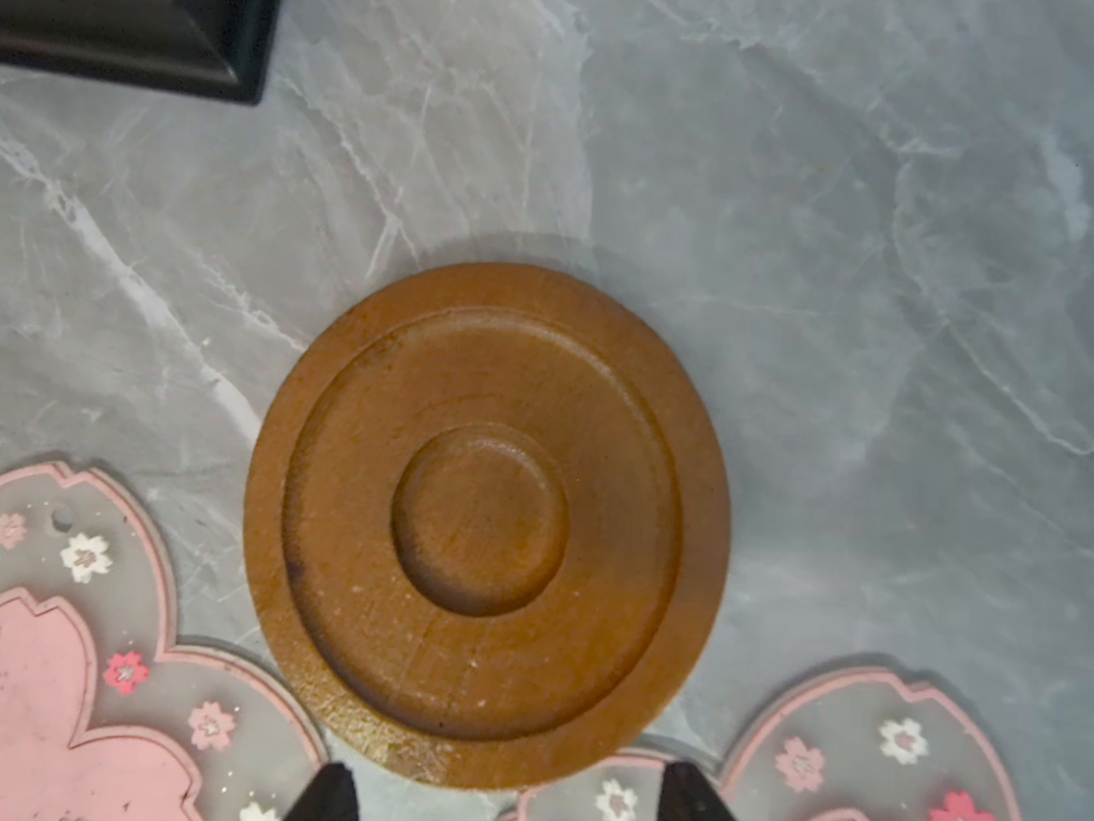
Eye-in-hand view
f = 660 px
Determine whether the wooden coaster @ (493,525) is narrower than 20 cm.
Yes.
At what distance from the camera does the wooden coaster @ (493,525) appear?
Roughly 15.7 cm.
